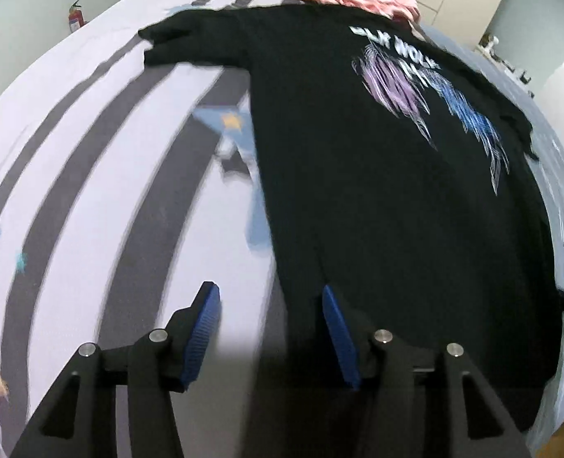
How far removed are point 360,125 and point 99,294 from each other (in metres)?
0.238

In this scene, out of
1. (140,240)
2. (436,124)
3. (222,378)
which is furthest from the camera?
(436,124)

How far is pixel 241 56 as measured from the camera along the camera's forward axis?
232 mm

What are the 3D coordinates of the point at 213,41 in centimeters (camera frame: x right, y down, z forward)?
(-8.0, -22.5, 23.8)

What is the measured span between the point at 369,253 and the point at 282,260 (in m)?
0.056

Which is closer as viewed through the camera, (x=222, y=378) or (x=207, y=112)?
(x=222, y=378)

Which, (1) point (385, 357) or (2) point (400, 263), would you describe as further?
(2) point (400, 263)

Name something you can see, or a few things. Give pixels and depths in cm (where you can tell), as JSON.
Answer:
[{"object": "black T-shirt", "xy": [360, 198], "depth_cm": 17.2}, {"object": "fire extinguisher", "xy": [75, 16]}, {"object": "bedsheet", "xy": [94, 198], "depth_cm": 14.4}]

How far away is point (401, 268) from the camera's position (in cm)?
15.4

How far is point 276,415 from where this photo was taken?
4.27 inches

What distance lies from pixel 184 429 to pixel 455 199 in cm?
26.1

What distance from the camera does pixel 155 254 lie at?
0.450 feet

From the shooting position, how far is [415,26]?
53.5cm

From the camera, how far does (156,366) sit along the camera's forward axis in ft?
0.198

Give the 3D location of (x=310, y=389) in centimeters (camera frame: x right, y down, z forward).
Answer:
(1.6, 8.7, 11.7)

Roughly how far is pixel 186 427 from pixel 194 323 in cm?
7.4

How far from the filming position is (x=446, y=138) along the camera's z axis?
23.0 centimetres

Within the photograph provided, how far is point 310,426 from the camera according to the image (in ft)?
0.351
